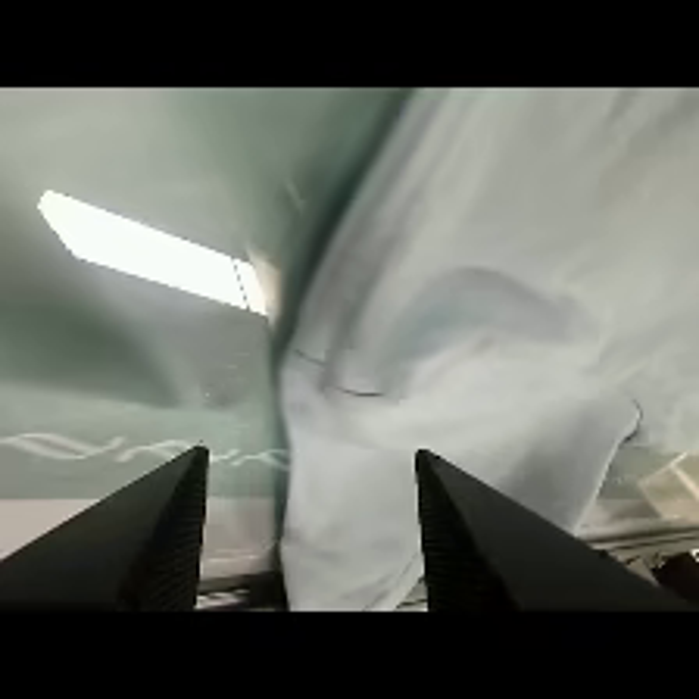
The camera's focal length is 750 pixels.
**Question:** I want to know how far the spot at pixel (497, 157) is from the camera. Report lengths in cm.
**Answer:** 16.8

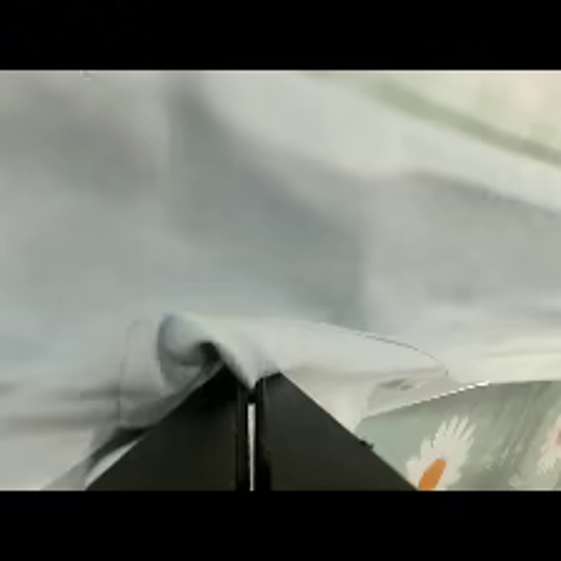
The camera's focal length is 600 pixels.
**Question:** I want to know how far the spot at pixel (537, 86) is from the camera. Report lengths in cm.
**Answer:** 37.5

